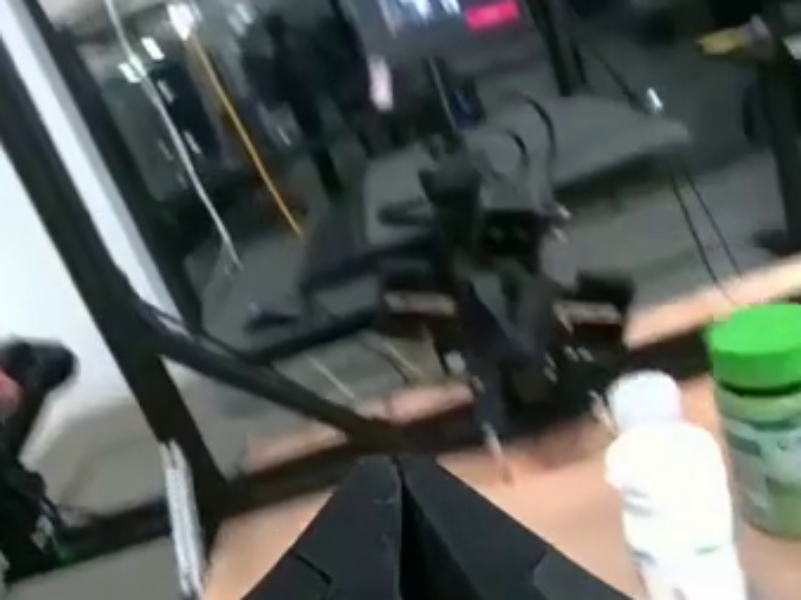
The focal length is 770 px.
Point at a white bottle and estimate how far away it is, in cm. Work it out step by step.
Location: (665, 468)
Edge pixels: (629, 541), (734, 523)
Size in pixels = √((734 − 629)² + (541 − 523)²) = 107 px
Real size ≈ 3.8 cm
Depth = focal length × real size ÷ size in pixels = 770 × 3.8 ÷ 107 = 27.3 cm
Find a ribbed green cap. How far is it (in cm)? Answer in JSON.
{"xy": [766, 343], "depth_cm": 30.6}
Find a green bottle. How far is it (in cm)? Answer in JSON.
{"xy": [780, 400], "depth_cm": 30.8}
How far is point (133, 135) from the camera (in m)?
3.611
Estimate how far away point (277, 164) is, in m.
3.571
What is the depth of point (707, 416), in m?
0.669
